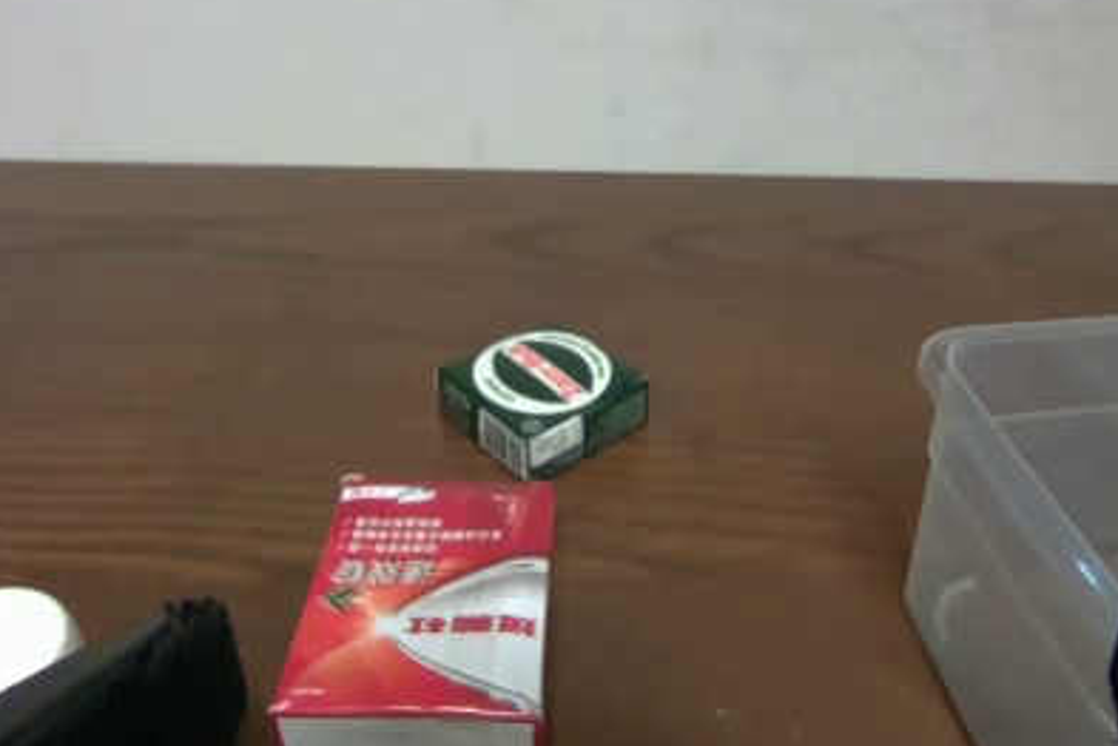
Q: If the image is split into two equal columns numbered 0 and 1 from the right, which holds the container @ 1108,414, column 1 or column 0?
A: column 0
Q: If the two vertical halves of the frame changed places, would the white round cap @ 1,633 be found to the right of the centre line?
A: yes
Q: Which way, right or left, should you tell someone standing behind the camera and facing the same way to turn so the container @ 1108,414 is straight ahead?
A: right
